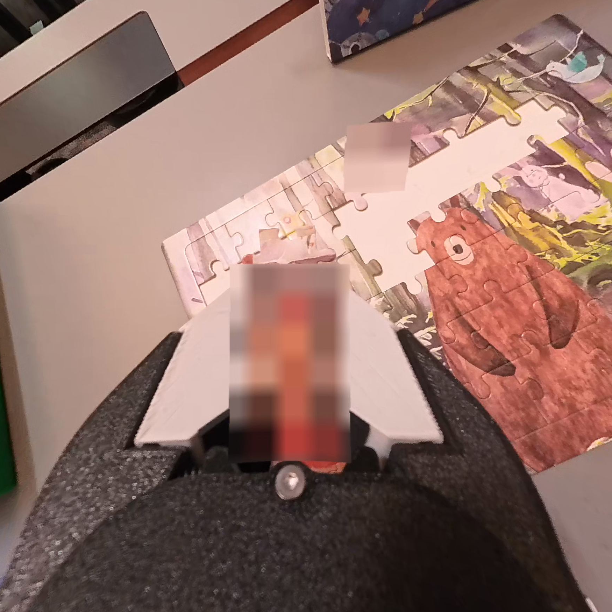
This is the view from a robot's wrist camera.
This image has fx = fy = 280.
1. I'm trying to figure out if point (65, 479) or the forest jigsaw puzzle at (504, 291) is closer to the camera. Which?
Pretty sure it's point (65, 479).
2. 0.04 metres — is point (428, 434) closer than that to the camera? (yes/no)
No
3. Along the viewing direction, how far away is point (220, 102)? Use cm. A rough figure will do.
About 21 centimetres.
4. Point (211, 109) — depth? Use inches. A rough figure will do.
Depth: 8 inches.
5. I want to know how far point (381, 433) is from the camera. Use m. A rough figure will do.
Maybe 0.07 metres.
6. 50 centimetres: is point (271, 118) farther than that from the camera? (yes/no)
No
